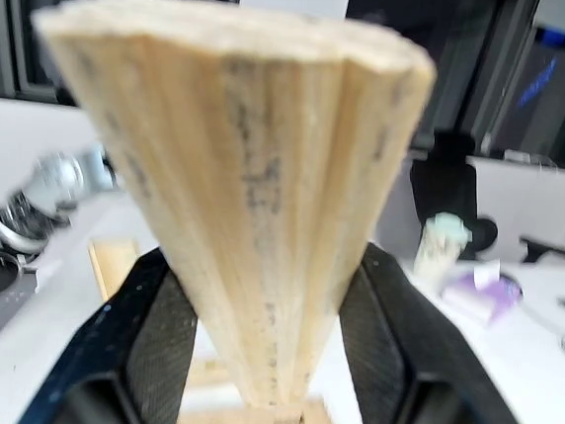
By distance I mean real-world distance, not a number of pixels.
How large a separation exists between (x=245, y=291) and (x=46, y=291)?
0.597 m

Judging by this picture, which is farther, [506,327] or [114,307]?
[506,327]

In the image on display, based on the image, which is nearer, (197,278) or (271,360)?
(197,278)

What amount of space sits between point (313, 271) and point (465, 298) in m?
0.691

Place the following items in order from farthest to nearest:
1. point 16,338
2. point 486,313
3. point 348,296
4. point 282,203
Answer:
point 486,313
point 16,338
point 348,296
point 282,203

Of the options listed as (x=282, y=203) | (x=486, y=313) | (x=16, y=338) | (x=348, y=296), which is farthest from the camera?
(x=486, y=313)

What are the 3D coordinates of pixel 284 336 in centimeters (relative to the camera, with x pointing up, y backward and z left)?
(-3.6, -8.5, -0.1)

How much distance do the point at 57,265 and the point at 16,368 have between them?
0.828 feet

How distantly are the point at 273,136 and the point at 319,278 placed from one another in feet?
0.116

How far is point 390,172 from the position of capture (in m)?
0.058

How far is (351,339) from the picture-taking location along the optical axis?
0.075m

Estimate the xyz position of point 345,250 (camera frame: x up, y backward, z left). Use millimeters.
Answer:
(-9, -66, -14)

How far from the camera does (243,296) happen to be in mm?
71

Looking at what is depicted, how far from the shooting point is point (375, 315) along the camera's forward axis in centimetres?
6.2

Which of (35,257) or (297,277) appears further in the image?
(35,257)

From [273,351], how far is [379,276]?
4.4cm

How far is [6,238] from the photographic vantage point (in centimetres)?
37.3

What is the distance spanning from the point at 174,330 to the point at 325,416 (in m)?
0.356

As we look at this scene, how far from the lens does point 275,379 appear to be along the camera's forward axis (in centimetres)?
10.5

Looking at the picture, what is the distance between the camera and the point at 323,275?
70mm

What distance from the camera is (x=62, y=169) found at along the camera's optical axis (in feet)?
1.171

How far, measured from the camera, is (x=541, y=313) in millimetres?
676

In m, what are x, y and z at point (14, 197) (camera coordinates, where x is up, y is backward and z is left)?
(0.019, -0.370, 0.336)
